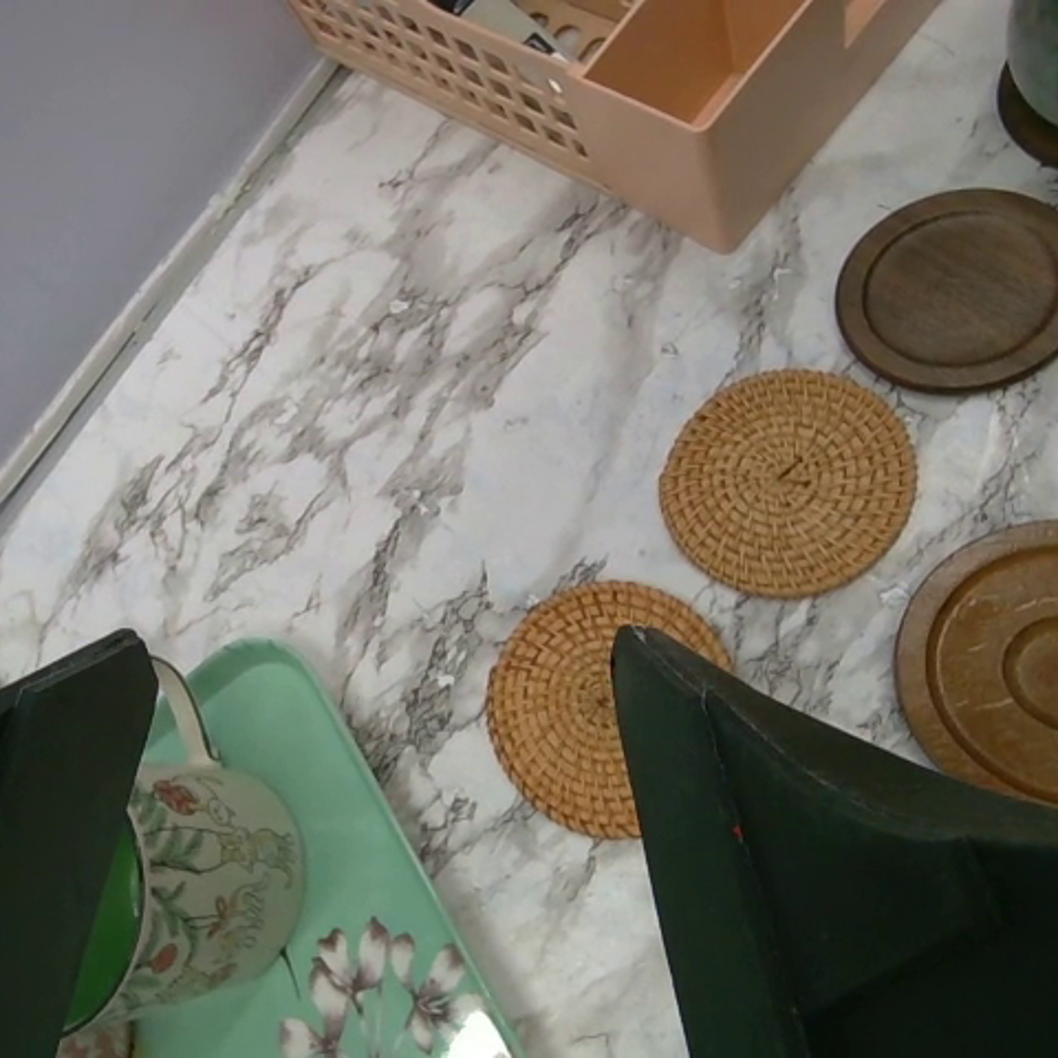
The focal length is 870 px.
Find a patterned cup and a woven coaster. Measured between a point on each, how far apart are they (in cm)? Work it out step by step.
Patterned cup: at (217, 849), depth ≈ 35.1 cm
Woven coaster: at (790, 479), depth ≈ 35.5 cm
Gap across the image ≈ 28.0 cm
Depth gap = 35.5 - 35.1 = 0.4 cm
Straight-line distance = √(gap across the image² + depth gap²) = √(28.0² + 0.4²) = 28.0 cm
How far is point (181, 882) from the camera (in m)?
0.328
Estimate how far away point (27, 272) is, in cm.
51.4
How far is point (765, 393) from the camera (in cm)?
37.0
